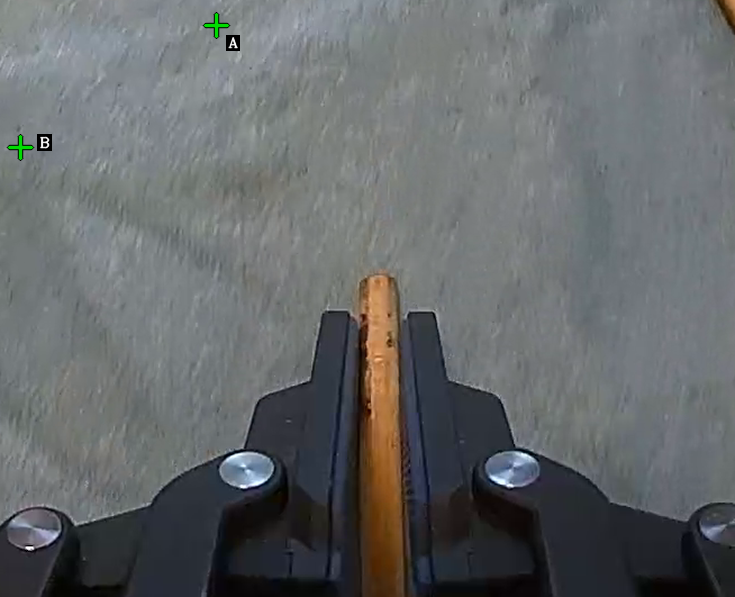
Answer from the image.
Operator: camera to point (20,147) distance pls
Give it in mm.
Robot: roughly 144 millimeters
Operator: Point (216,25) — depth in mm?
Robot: roughly 154 millimeters
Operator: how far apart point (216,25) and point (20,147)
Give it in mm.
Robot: roughly 56 millimeters
